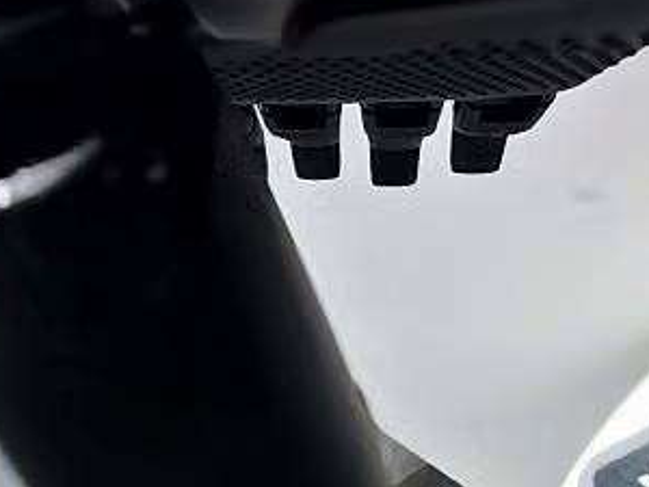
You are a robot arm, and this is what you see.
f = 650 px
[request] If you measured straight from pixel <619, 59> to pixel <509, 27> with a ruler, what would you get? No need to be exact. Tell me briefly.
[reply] About 0.02 m, straight-line.
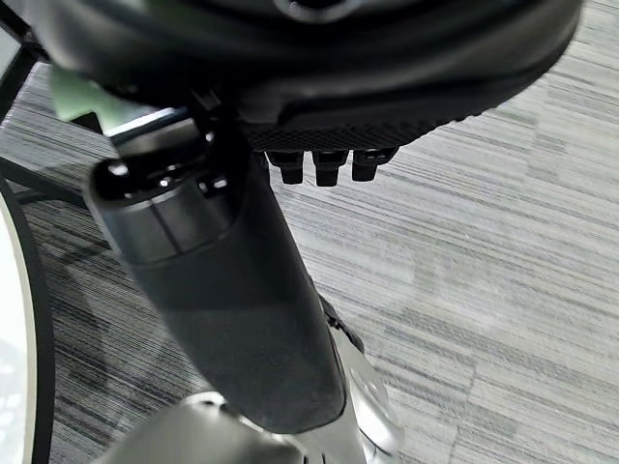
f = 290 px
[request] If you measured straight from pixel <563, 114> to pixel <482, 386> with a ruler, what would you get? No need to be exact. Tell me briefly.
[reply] About 0.61 m, straight-line.
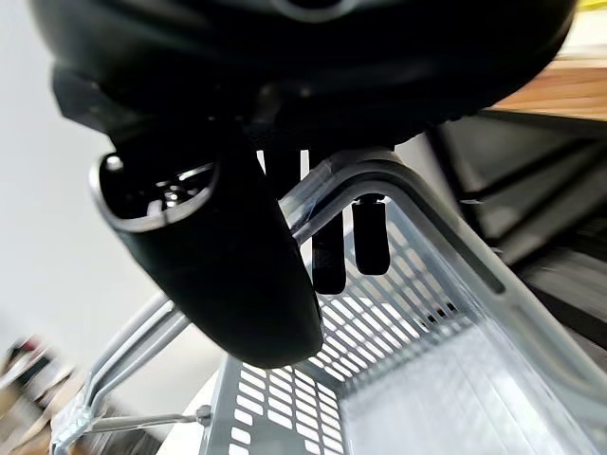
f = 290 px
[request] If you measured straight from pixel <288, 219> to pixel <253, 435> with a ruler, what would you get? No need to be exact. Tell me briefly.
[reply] About 0.27 m, straight-line.
